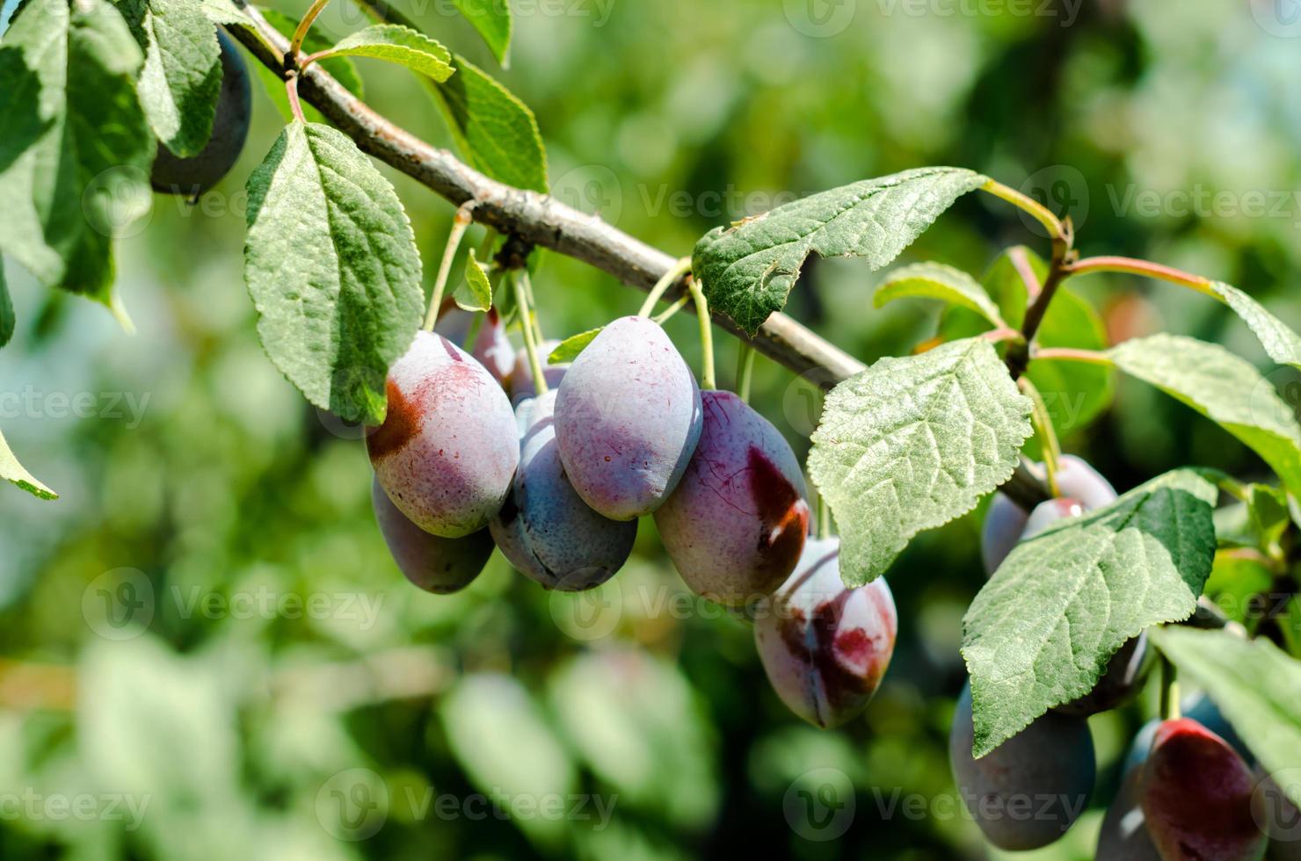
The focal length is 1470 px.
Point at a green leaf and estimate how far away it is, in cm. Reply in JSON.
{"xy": [330, 271], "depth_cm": 26.3}
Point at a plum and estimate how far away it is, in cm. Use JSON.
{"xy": [735, 506], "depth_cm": 28.1}
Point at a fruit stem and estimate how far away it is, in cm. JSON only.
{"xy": [446, 263], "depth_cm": 29.7}
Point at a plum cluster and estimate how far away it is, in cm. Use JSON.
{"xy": [613, 480], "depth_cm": 27.3}
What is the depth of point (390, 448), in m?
0.282
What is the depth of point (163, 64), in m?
0.256
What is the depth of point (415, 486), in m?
0.279
